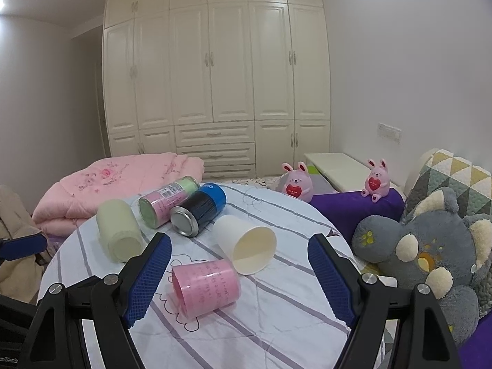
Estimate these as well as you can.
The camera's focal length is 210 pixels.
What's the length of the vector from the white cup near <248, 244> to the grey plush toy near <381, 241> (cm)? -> roughly 59 centimeters
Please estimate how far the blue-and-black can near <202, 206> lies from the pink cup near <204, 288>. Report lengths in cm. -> roughly 19 centimeters
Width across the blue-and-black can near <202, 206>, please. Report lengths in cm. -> roughly 6 centimeters
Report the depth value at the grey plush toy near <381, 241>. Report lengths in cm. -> roughly 60 centimeters
